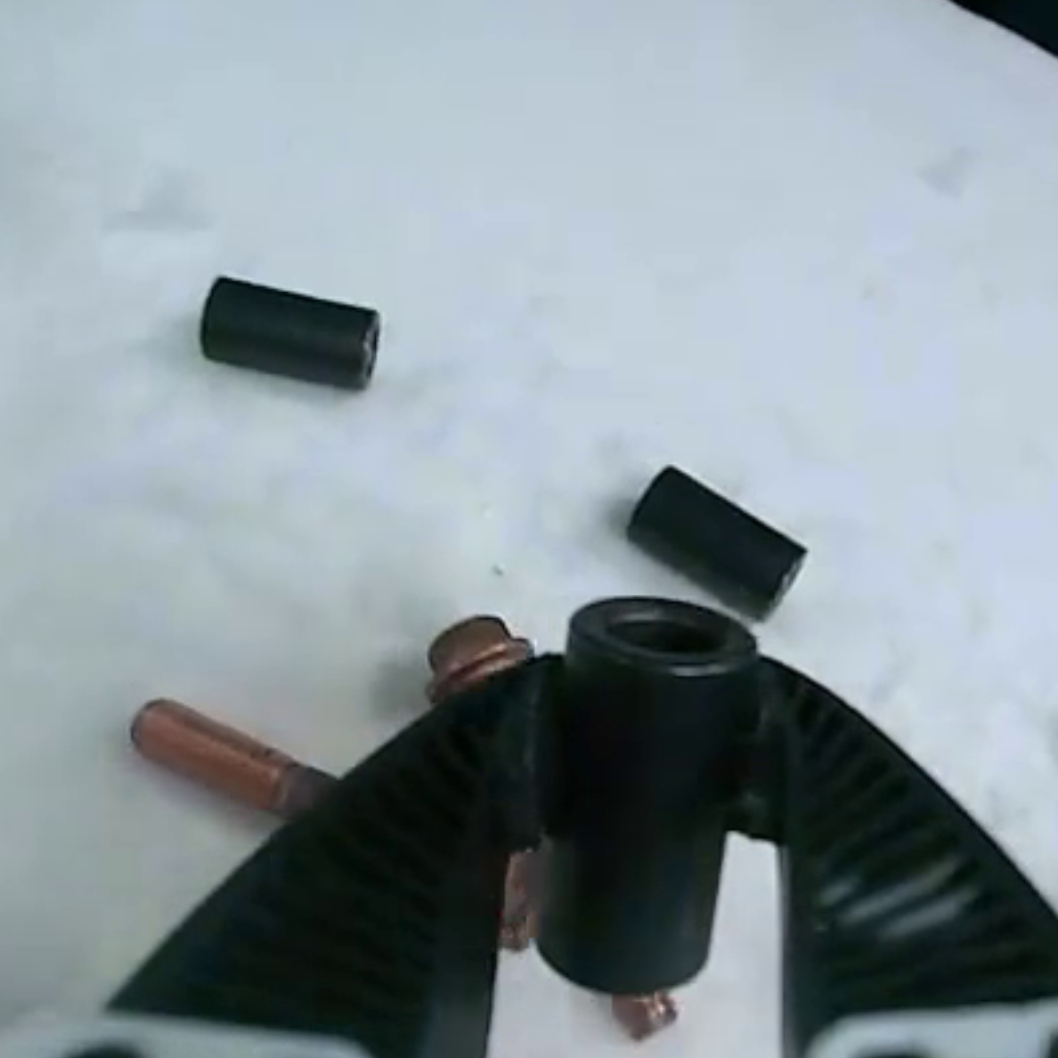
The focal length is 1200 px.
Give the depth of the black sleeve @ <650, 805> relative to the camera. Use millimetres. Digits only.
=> 119
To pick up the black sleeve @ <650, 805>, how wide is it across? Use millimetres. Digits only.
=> 21
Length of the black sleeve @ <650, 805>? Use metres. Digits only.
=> 0.041
